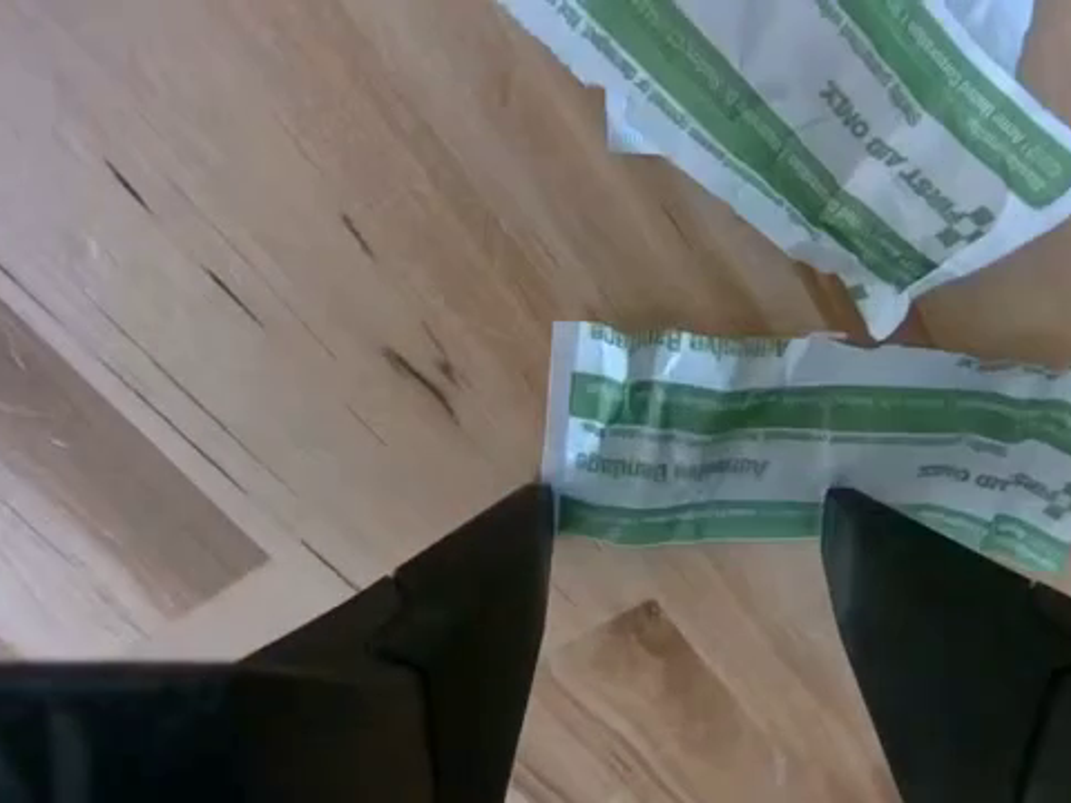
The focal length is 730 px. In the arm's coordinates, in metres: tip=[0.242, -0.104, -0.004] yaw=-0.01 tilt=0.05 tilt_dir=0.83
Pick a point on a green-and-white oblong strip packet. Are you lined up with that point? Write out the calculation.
Green-and-white oblong strip packet: at (835, 442)
Where the gripper would land: (692, 522)
Error right in the picture ≈ 0.021 m
Error up in the picture ≈ 0.013 m
Picture right, in the arm's axes = (cos(yaw), sin(yaw)) = (cos(-0.01), sin(-0.01)) = (1.000, -0.010)
Picture up, in the arm's axes = (-sin(yaw), cos(yaw)) = (0.010, 1.000)
Move = error right × picture right + error up × picture up = 0.021 × (1.000, -0.010) + 0.013 × (0.010, 1.000) = (0.021, 0.013) m
New position = tip + move = (0.242, -0.104) + (0.021, 0.013) = (0.263, -0.091) m
Distance to move = √(0.021² + 0.013²) = 0.025 m
Lined up (within 0.02 m)? 0.025 ≥ 0.02, so no
